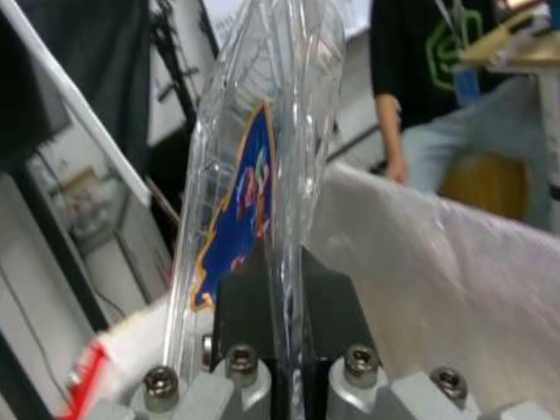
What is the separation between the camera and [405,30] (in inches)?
64.34

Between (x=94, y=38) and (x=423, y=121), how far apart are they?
1.259 metres

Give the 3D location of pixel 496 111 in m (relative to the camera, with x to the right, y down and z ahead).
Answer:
(0.767, -0.258, 1.555)

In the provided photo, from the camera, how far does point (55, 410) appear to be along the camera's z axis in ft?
2.956

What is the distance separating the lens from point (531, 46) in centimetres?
130.9

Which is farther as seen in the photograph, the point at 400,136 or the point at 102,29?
the point at 400,136

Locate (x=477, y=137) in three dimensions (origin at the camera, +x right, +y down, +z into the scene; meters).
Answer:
(0.730, -0.198, 1.609)

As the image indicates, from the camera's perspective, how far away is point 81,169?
6.908 ft

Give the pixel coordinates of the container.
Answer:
(259,170)

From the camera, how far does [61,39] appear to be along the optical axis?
3.331 feet

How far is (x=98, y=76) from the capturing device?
42.07 inches

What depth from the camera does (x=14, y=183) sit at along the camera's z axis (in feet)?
3.650

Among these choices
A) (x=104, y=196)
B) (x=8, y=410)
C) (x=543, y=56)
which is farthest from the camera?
(x=104, y=196)

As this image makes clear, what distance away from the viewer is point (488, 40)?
153.6cm

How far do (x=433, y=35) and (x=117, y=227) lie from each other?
139.7 cm

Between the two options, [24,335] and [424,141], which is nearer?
[24,335]

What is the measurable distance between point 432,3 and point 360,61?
3.595 ft

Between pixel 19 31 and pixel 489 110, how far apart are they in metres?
1.516
